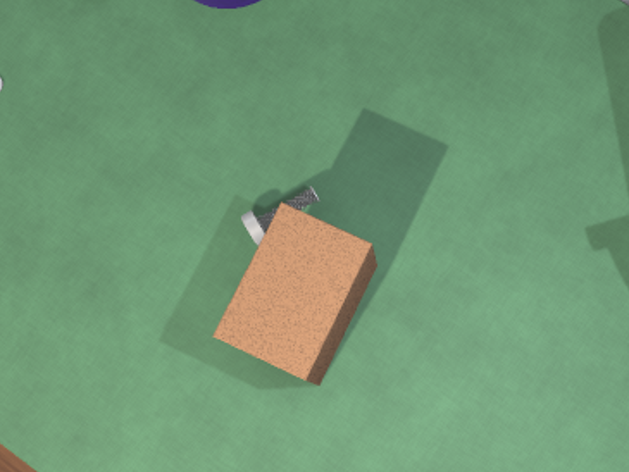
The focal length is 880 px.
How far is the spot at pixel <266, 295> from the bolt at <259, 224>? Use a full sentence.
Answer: The distance of the spot at pixel <266, 295> from the bolt at <259, 224> is about 0.103 meters.
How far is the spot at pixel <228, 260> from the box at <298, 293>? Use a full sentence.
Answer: The distance of the spot at pixel <228, 260> from the box at <298, 293> is about 0.133 meters.
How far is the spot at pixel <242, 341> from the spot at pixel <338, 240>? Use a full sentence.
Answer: The distance of the spot at pixel <242, 341> from the spot at pixel <338, 240> is about 0.106 meters.
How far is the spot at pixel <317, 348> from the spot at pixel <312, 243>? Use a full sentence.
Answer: The distance of the spot at pixel <317, 348> from the spot at pixel <312, 243> is about 0.081 meters.
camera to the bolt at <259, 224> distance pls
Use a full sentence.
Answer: Along the camera's viewing axis, the bolt at <259, 224> is 0.766 meters out.
